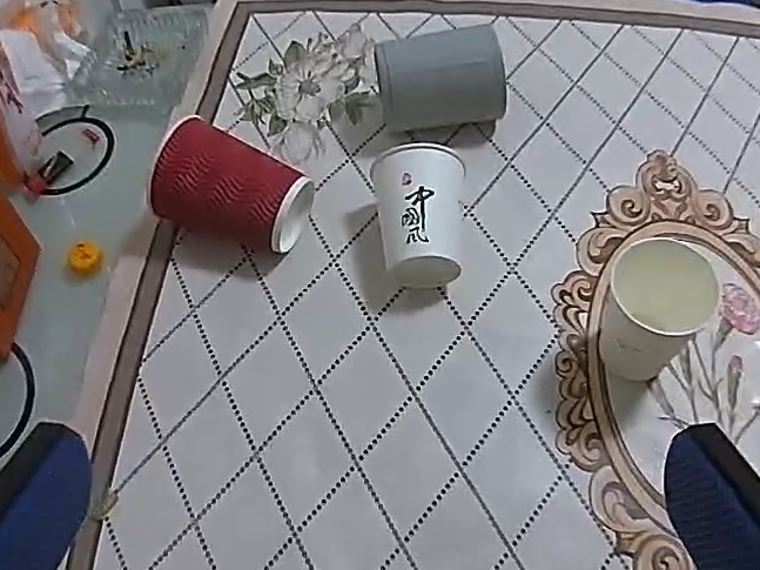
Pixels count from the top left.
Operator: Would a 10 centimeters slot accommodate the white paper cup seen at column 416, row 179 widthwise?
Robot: yes
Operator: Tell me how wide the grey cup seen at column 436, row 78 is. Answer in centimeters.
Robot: Best guess: 10.4 centimeters.
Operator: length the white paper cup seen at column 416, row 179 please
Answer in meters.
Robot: Estimated 0.105 meters.
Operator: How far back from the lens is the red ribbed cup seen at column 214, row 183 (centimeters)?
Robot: 52.6 centimeters from the camera.
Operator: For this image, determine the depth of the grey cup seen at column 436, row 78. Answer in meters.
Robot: Around 0.583 meters.
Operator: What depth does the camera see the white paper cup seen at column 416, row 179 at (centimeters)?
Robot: 52.2 centimeters or so.
